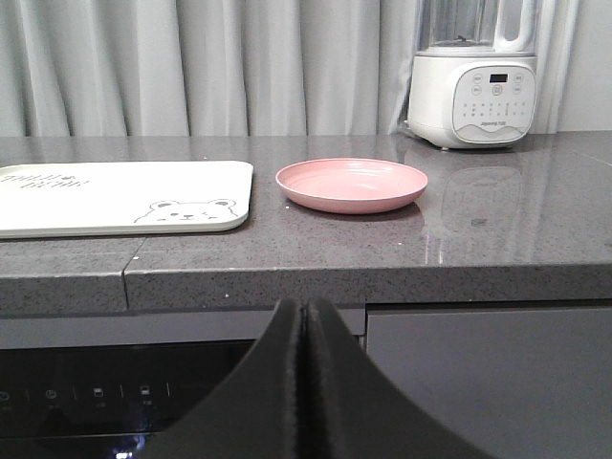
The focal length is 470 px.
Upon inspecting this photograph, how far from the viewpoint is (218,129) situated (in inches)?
40.83

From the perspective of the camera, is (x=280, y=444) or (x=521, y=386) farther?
(x=521, y=386)

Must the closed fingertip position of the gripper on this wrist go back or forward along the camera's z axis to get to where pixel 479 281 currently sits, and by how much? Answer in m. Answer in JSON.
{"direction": "forward", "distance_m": 0.333}

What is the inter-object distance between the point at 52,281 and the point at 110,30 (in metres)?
0.690

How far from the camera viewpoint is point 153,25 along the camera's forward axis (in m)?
0.944

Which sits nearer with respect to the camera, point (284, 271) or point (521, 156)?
point (284, 271)

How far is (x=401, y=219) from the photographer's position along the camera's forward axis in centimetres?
55.5

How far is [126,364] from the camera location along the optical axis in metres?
0.488

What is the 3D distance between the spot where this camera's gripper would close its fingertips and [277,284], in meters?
0.327

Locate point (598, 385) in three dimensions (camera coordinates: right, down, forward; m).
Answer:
(0.315, 0.185, 0.518)

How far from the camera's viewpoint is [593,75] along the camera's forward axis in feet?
3.368

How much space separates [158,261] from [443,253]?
0.278 meters

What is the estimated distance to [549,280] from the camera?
0.457 metres

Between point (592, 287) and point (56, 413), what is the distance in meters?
0.561

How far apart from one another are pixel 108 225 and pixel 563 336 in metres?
0.491

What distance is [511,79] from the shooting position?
0.811 meters

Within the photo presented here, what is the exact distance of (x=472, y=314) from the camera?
477 millimetres

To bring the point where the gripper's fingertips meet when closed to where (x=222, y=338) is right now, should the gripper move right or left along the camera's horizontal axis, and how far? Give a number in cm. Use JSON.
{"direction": "left", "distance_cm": 8.3}

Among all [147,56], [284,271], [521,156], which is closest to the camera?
[284,271]

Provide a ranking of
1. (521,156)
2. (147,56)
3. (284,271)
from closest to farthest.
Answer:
(284,271), (521,156), (147,56)

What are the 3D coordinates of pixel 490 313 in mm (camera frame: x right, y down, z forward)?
(183, 98, 477)

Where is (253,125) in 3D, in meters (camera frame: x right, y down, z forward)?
(-0.116, -0.197, 1.043)

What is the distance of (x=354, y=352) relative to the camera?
0.297 ft

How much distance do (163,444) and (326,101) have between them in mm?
1014

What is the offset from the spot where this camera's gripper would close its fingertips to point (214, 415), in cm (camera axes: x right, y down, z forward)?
(-1.3, -0.1, -5.1)

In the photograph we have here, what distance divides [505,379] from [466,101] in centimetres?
48.5

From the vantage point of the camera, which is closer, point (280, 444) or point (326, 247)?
point (280, 444)
